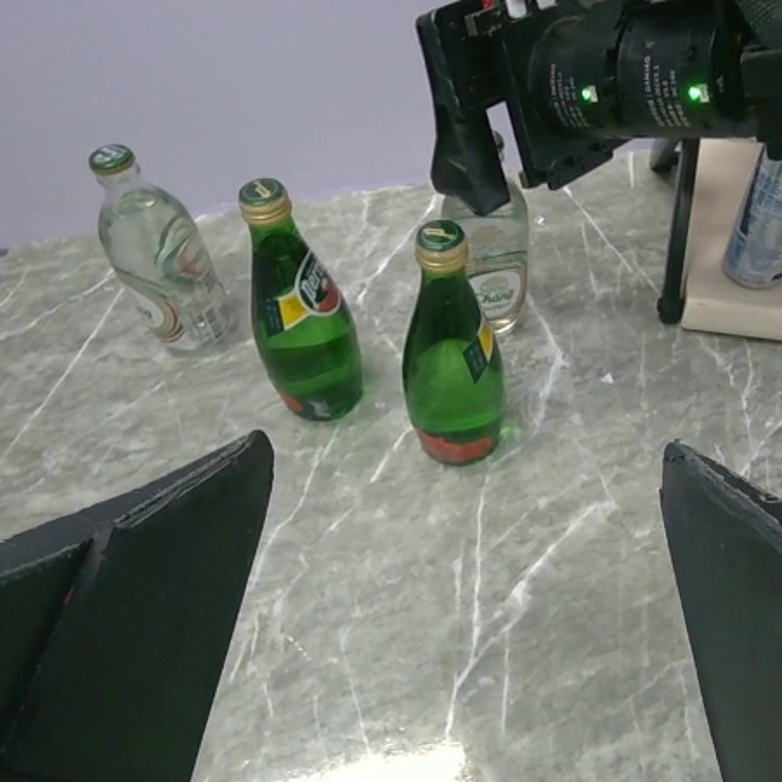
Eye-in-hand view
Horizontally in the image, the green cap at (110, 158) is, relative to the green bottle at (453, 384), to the left.
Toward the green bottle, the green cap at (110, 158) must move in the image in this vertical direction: down.
